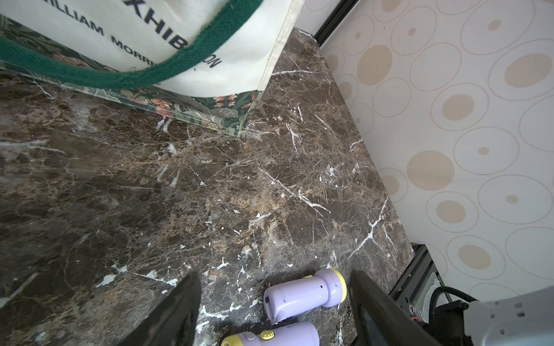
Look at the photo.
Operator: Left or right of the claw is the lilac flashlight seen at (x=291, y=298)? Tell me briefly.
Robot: From what I can see, right.
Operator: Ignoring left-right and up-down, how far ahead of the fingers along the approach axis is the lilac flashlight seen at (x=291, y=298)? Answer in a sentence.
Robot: The lilac flashlight seen at (x=291, y=298) is 8.7 centimeters ahead.
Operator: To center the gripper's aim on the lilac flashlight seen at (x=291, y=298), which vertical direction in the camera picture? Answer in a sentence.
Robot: Head down to aim at the lilac flashlight seen at (x=291, y=298).
